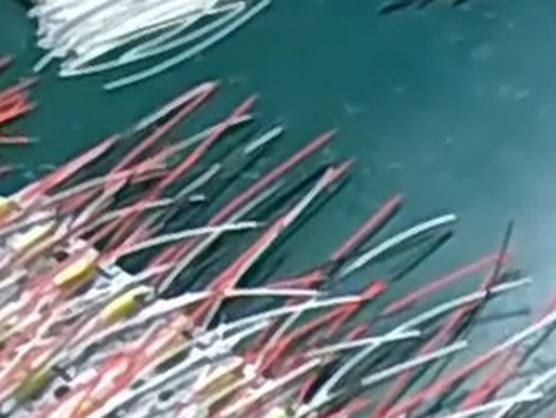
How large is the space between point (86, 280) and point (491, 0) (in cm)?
20.5

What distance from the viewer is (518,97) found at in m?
0.446

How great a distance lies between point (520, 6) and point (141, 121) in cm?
15.9

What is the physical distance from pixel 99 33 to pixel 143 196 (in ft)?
0.332

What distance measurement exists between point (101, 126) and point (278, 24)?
0.088 meters

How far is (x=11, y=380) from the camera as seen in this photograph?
0.368 m

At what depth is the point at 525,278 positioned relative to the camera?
377mm

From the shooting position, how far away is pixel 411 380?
0.353 m

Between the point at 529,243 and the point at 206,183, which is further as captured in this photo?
the point at 206,183

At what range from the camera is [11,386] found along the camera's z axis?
36.6 centimetres

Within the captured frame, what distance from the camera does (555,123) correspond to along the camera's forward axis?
432mm

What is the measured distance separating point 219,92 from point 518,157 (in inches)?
4.45

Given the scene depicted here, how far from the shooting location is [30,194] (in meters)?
0.429

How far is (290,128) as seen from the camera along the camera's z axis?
1.449 feet

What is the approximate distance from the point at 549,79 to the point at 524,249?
0.093 m

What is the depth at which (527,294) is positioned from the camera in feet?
1.238

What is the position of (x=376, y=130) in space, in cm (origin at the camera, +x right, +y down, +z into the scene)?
(3.5, -2.8, 43.8)

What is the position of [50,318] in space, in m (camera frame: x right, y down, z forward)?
(-0.071, 0.034, 0.383)

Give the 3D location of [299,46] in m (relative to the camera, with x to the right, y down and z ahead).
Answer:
(0.009, -0.064, 0.480)
